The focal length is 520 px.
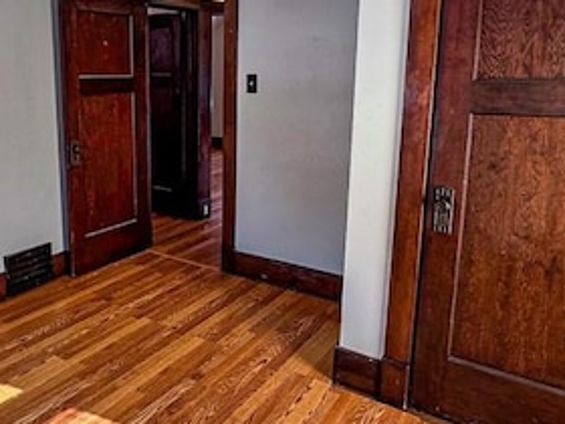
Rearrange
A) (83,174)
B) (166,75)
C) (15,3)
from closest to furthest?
(15,3)
(83,174)
(166,75)

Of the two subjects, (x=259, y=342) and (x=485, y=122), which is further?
(x=259, y=342)

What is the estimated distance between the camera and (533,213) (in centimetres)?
202

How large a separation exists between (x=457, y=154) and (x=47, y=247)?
8.19 ft

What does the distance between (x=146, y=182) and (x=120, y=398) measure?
1971 mm

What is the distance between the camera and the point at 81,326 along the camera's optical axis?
109 inches

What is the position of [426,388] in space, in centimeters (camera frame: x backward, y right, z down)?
(-234, 54, 69)

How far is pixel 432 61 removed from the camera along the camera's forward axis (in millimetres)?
2018

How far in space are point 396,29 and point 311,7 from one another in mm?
1138

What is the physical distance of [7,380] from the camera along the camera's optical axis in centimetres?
226

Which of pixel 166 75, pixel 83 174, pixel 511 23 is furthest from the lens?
pixel 166 75

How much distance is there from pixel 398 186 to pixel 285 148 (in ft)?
4.09

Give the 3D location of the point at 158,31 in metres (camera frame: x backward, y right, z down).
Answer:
(-4.58, -1.17, -1.68)

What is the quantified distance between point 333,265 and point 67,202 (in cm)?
175

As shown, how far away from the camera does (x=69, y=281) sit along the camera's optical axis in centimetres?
331

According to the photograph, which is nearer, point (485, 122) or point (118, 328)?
point (485, 122)

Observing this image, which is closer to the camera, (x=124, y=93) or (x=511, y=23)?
(x=511, y=23)

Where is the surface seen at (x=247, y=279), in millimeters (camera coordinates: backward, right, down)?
(-3569, -274, 435)

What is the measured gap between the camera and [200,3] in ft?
14.4

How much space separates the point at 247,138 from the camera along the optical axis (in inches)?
134

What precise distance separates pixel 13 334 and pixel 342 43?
2.40 metres

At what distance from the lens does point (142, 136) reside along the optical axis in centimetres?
377

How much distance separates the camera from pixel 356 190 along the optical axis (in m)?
2.28
